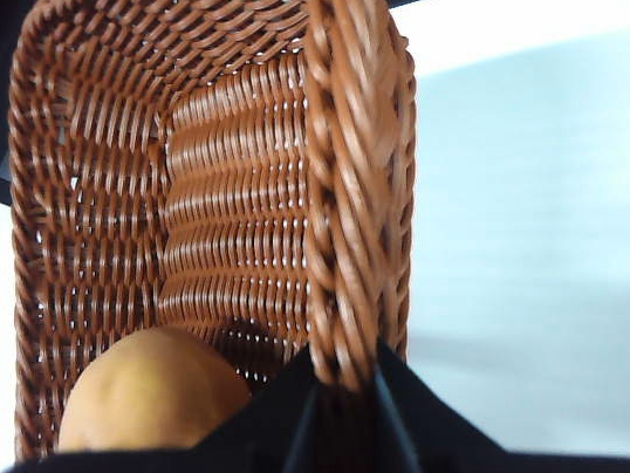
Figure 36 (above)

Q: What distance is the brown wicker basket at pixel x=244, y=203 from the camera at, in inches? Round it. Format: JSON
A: {"estimate_in": 9}
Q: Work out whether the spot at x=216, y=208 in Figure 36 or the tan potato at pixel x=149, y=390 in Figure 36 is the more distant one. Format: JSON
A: {"estimate": "spot at x=216, y=208 in Figure 36"}
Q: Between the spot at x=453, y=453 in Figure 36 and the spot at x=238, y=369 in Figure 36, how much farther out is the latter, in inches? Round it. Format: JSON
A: {"estimate_in": 5}
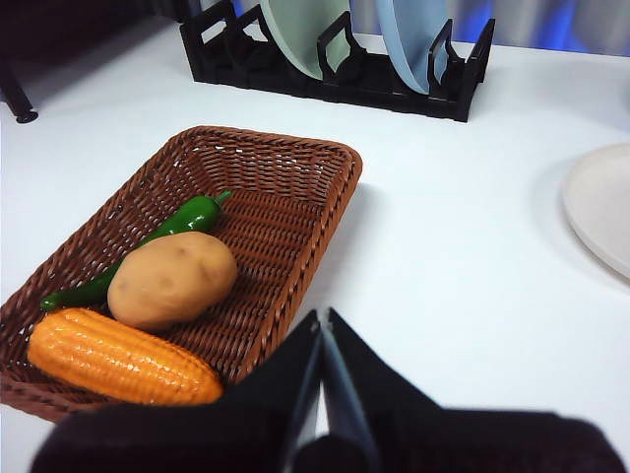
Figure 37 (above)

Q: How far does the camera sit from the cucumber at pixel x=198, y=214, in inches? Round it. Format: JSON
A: {"estimate_in": 15}
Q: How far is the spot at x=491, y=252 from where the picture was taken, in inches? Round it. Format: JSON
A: {"estimate_in": 15}
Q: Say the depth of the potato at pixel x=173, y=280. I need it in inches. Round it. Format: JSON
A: {"estimate_in": 12}
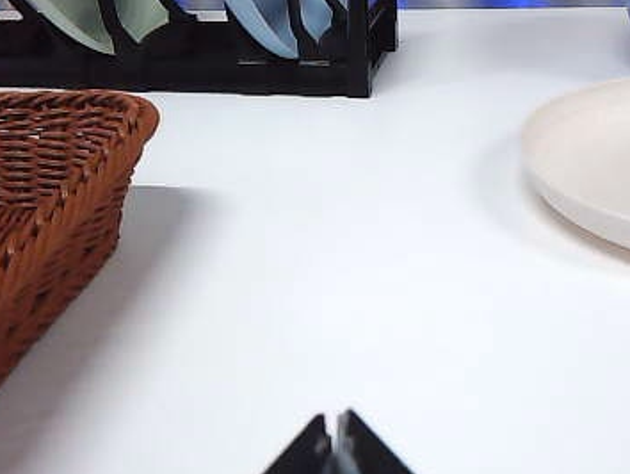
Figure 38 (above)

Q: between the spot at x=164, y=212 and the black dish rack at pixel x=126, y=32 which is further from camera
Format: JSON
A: {"estimate": "black dish rack at pixel x=126, y=32"}
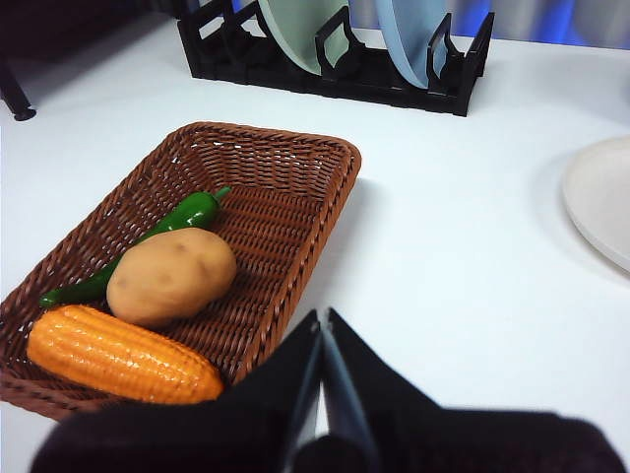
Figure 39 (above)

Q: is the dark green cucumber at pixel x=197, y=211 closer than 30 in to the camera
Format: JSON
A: {"estimate": true}
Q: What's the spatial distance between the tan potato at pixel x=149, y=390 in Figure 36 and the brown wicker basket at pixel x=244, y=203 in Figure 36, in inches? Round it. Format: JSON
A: {"estimate_in": 3}
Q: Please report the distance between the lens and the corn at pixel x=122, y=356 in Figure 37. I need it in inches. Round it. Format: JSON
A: {"estimate_in": 11}
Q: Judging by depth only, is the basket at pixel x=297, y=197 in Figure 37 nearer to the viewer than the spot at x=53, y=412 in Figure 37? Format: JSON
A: {"estimate": false}
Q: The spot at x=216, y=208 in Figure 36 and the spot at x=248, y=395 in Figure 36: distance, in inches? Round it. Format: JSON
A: {"estimate_in": 3}
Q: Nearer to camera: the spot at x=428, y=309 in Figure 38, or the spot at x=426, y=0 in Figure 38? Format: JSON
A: {"estimate": "spot at x=428, y=309 in Figure 38"}
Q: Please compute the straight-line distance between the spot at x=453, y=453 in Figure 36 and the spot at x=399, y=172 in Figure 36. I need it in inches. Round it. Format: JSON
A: {"estimate_in": 3}
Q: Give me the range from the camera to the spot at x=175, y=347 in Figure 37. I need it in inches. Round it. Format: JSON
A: {"estimate_in": 11}
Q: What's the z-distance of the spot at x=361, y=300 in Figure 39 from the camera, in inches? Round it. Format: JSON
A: {"estimate_in": 14}
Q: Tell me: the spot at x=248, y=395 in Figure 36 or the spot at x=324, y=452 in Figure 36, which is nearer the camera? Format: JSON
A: {"estimate": "spot at x=324, y=452 in Figure 36"}
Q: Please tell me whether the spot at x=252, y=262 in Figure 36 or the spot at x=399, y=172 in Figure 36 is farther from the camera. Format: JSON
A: {"estimate": "spot at x=252, y=262 in Figure 36"}
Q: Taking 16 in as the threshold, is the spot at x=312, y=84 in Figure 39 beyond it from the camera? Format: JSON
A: {"estimate": true}
